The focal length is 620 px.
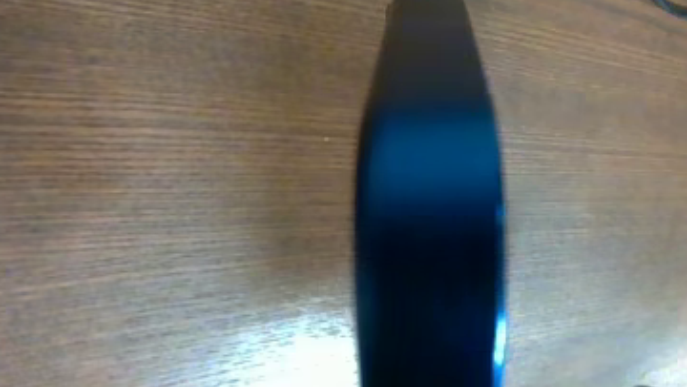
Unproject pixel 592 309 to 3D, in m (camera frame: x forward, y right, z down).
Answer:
(0.342, 0.144, 0.067)

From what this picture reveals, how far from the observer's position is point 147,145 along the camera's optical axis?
19.4cm

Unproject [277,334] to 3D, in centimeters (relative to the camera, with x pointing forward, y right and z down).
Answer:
(23.6, -2.4, 5.2)

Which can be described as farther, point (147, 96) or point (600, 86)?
point (600, 86)

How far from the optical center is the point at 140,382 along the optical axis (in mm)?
214

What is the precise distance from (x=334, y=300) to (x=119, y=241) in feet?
0.275

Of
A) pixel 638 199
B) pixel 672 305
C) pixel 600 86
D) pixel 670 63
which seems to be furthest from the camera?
pixel 672 305

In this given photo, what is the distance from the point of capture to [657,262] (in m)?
0.365

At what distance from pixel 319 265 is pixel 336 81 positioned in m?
0.069

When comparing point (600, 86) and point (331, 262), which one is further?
point (600, 86)

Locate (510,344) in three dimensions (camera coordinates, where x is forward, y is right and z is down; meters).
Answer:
(0.310, 0.086, 0.078)

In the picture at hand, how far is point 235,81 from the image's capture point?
201 mm

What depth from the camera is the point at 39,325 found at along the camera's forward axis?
0.193 meters

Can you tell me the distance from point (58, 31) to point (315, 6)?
75 millimetres

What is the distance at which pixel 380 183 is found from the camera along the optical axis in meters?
0.051

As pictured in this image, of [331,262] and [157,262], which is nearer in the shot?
[157,262]

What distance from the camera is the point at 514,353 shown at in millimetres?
315

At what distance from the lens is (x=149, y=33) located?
184 mm

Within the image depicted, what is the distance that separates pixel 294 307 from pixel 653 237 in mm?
238

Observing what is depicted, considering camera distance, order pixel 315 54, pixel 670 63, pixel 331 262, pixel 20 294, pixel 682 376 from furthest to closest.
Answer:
pixel 682 376
pixel 670 63
pixel 331 262
pixel 315 54
pixel 20 294

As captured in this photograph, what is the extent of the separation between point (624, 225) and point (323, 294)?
19.3 cm

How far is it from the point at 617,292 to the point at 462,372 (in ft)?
1.107

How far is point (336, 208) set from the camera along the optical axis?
0.765ft
